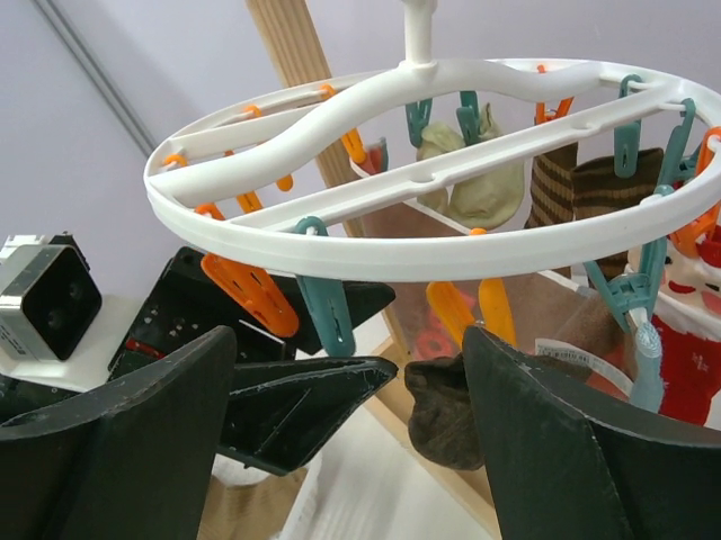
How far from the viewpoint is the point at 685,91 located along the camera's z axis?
0.818 feet

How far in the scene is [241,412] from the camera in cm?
19.8

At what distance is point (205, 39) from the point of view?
0.717 m

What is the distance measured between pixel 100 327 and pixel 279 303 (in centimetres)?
8.5

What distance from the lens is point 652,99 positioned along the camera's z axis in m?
0.249

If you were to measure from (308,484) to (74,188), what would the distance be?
0.760 metres

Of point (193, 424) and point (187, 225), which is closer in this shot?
point (193, 424)

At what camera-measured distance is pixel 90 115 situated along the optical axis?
34.88 inches

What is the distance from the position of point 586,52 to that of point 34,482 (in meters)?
0.593

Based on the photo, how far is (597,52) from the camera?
1.592ft

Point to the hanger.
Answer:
(450, 257)

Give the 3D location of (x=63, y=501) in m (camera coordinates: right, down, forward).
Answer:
(-0.042, 0.032, 0.062)

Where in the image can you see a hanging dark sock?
(441, 412)

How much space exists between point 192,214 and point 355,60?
0.532 metres

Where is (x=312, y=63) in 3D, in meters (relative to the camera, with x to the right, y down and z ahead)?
(-0.043, -0.191, 0.397)

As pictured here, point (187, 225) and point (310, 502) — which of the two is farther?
point (310, 502)

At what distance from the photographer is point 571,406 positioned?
0.267ft

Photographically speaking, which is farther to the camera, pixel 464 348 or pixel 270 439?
pixel 270 439

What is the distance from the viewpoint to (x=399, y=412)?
639mm
